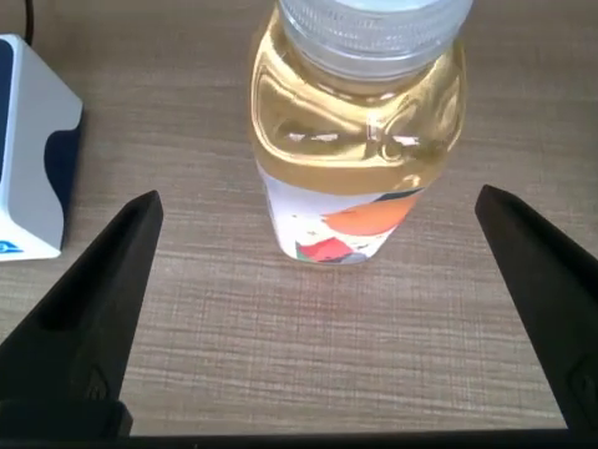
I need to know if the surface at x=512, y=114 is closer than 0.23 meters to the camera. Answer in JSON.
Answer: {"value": false}
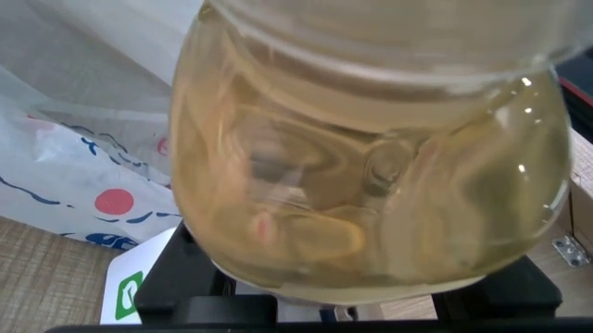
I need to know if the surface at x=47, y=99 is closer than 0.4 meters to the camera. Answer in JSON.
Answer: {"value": true}
